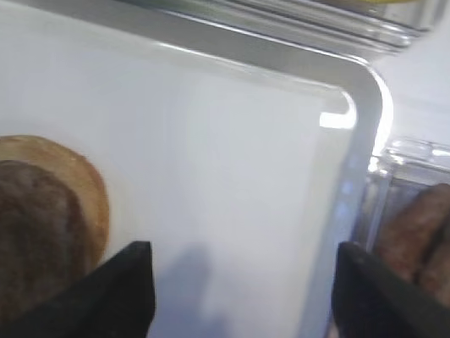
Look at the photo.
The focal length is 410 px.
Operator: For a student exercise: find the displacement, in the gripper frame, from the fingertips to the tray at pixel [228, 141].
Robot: Seen from the gripper's frame, the fingertips reach the tray at pixel [228, 141] by moving 1 centimetre to the left, 0 centimetres up and 14 centimetres forward.
